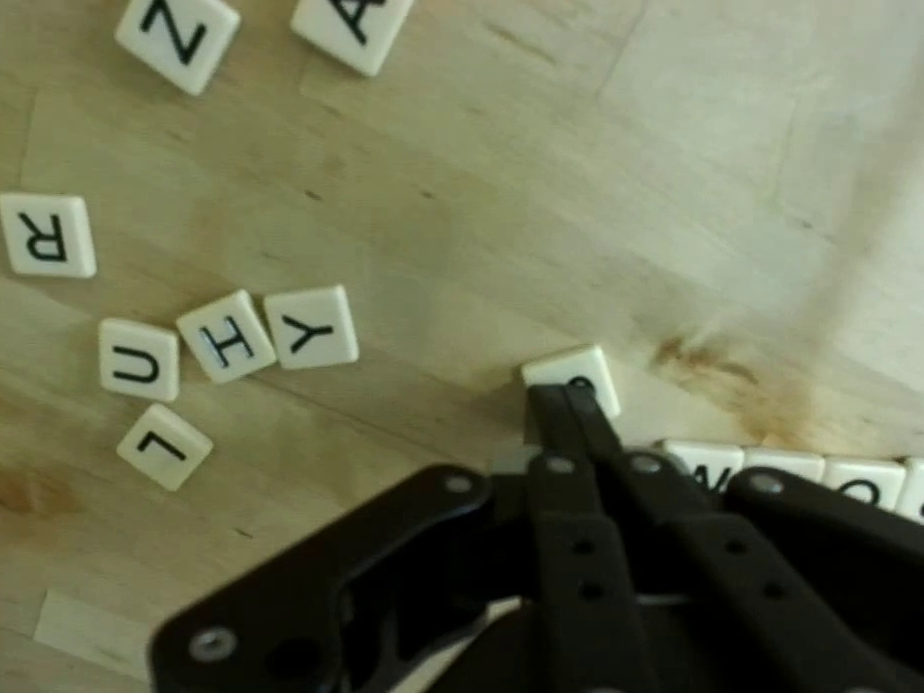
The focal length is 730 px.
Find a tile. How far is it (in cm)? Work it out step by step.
Pixel: (41, 217)
Edge pixels: (4, 235), (91, 235)
Span in the image = 91 - 4 = 87 px
Physical span ≈ 2.0 cm
Distance from the camera = focal length · physical span / span in the image = 730 · 2.0 / 87 = 16.8 cm
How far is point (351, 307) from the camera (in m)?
0.170
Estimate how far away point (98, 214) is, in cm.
16.6
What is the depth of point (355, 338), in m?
0.173
